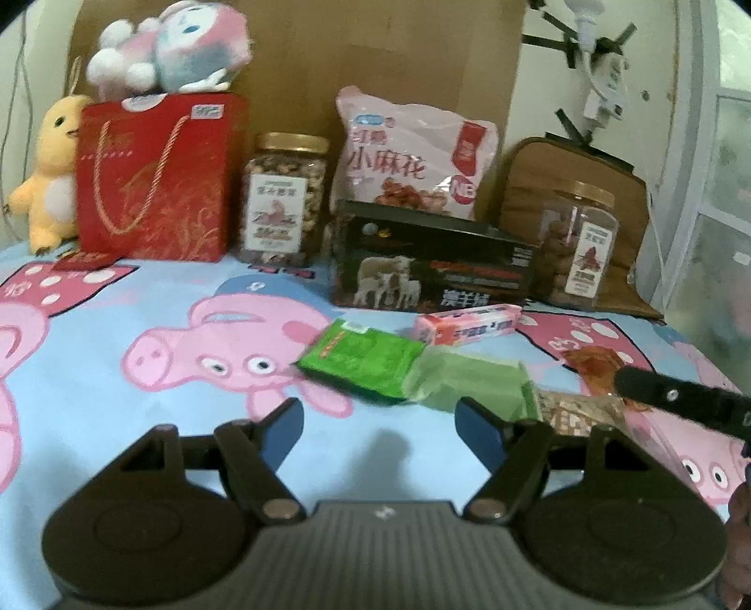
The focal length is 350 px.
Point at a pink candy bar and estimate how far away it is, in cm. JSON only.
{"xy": [457, 327], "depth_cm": 26.8}
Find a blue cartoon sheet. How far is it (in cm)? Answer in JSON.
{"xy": [108, 354], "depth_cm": 18.0}
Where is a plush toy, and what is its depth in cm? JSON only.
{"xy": [181, 56], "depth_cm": 24.7}
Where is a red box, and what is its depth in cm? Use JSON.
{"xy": [157, 162], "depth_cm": 28.7}
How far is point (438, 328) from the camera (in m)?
0.26
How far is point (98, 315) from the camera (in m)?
0.21
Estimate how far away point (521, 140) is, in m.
0.47
